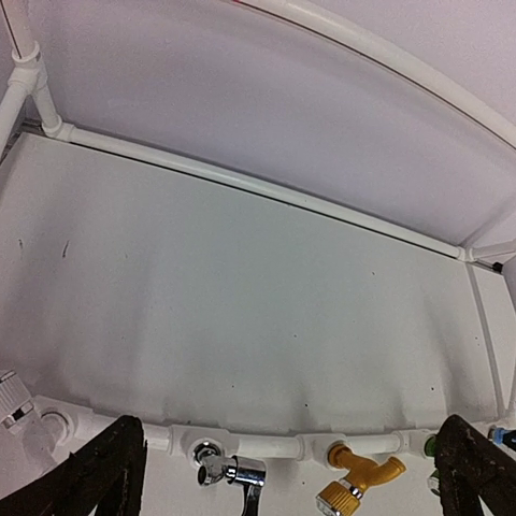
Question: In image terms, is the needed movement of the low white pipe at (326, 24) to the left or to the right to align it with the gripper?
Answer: left

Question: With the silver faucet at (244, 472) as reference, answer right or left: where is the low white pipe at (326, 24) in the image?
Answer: right

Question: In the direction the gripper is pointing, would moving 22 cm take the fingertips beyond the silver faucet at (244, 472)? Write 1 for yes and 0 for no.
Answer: 1

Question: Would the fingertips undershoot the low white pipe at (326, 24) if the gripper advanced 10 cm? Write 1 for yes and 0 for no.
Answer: 1

